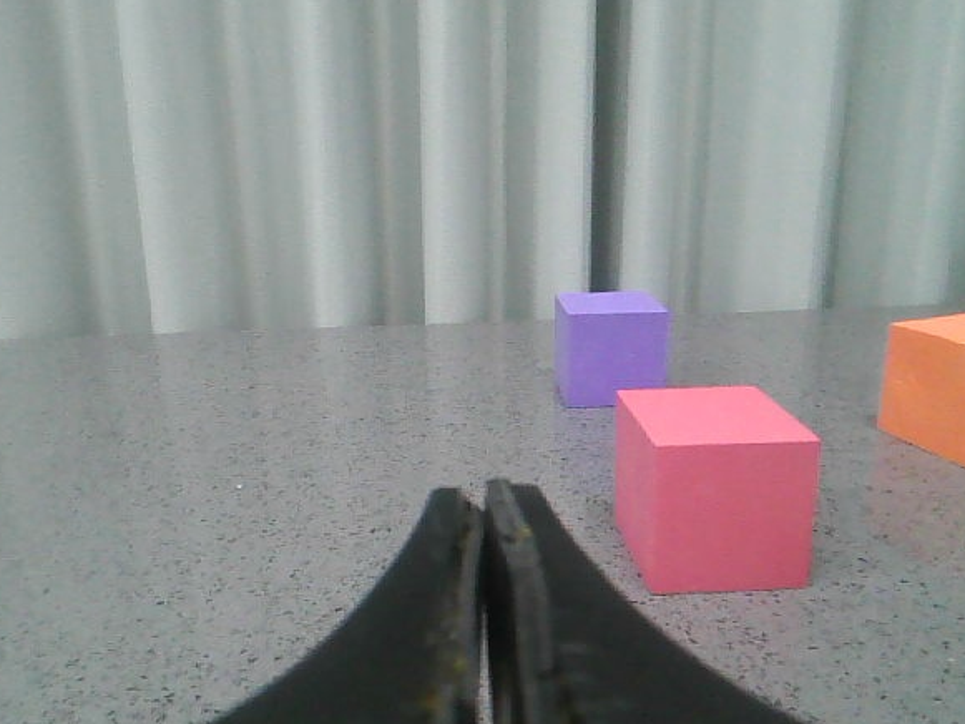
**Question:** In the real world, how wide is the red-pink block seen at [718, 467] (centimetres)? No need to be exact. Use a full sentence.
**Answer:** Side to side, the width of the red-pink block seen at [718, 467] is about 8cm.

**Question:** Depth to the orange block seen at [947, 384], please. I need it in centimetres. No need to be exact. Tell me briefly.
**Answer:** The orange block seen at [947, 384] sits 42cm from the camera.

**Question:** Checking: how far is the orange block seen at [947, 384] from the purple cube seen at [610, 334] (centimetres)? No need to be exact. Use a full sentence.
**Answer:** As the crow flies, the orange block seen at [947, 384] to the purple cube seen at [610, 334] is 18cm.

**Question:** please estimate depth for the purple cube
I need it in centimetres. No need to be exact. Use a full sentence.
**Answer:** Seen from the camera, the purple cube lies at a depth of 49cm.

